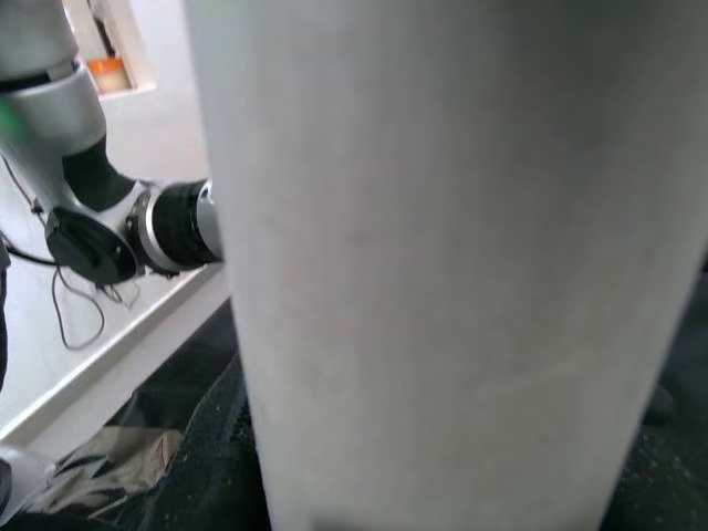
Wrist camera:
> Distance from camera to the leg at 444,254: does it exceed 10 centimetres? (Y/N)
N
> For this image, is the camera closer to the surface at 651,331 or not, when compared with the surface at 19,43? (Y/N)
Y
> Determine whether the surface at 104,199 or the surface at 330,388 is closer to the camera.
the surface at 330,388
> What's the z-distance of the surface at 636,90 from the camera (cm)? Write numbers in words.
four centimetres
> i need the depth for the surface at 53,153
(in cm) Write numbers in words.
twenty-eight centimetres
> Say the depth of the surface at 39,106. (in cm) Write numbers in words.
twenty-six centimetres
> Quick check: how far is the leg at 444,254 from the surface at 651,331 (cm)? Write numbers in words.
three centimetres
